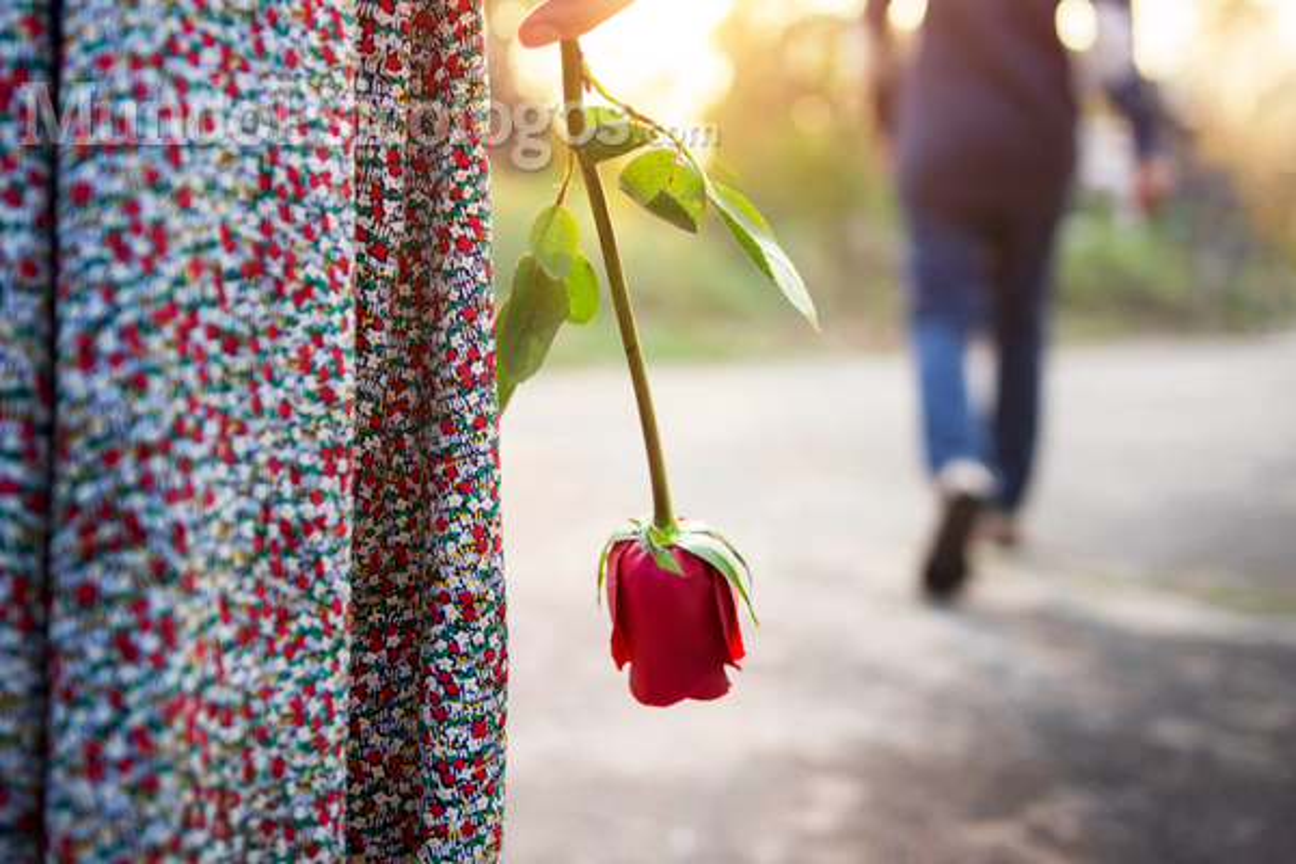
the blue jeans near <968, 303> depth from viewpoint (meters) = 2.19
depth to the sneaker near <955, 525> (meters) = 2.05
